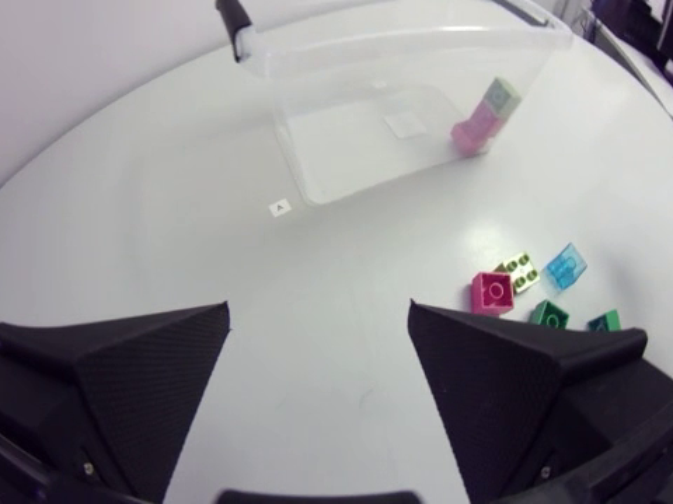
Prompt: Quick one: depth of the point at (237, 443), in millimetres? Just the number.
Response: 211

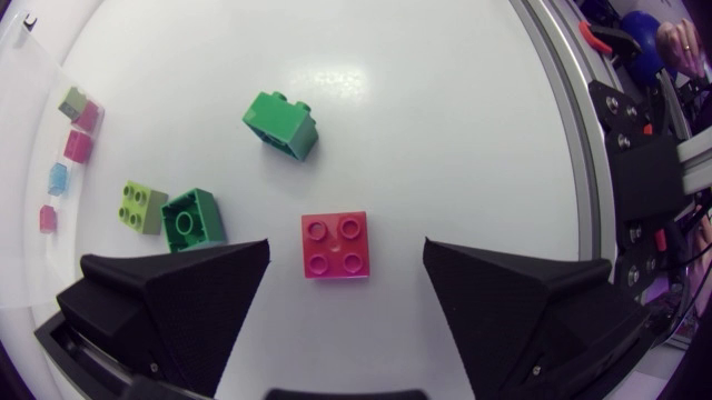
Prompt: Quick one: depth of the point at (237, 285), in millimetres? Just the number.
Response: 77

